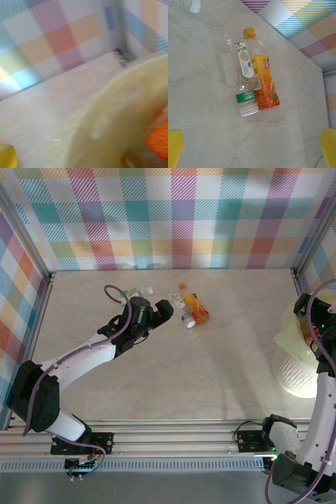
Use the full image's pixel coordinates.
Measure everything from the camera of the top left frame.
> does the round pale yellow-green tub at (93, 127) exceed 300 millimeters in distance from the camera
nope
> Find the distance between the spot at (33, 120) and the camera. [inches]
Close to 22.9 inches.
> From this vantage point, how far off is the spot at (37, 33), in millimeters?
Its depth is about 571 millimeters.
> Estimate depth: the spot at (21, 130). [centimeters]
Approximately 57.2 centimeters.
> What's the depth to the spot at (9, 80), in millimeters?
656 millimeters.
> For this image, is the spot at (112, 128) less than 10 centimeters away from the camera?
nope
